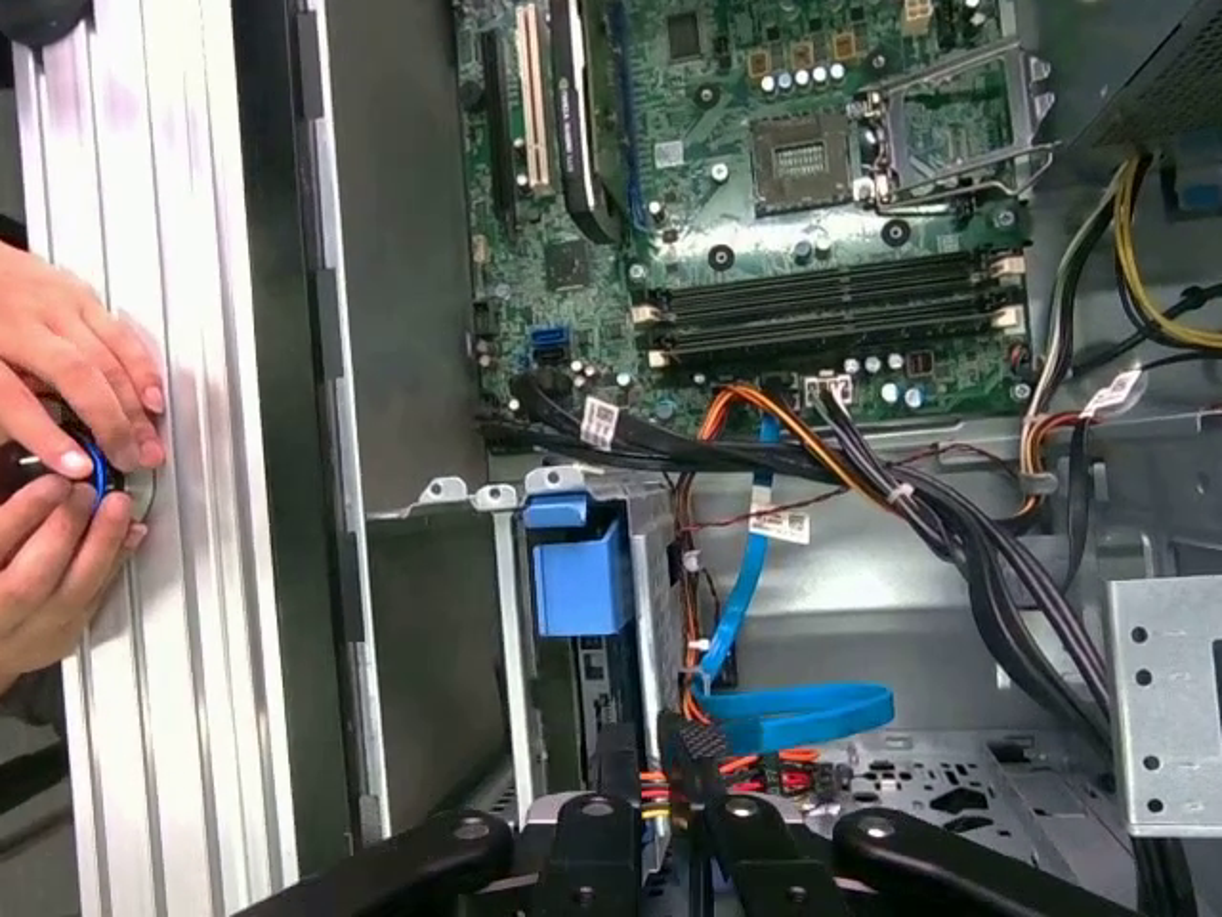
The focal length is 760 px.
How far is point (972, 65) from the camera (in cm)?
31.2
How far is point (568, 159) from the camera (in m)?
0.29
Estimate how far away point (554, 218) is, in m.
0.36
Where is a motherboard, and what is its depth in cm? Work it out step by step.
Location: (760, 191)
Edges: (470, 215), (1026, 215)
Apparent size = 1026 − 470 = 556 px
Real size ≈ 25.0 cm
Distance from the camera = focal length × real size / apparent size = 760 × 25.0 / 556 = 34.2 cm
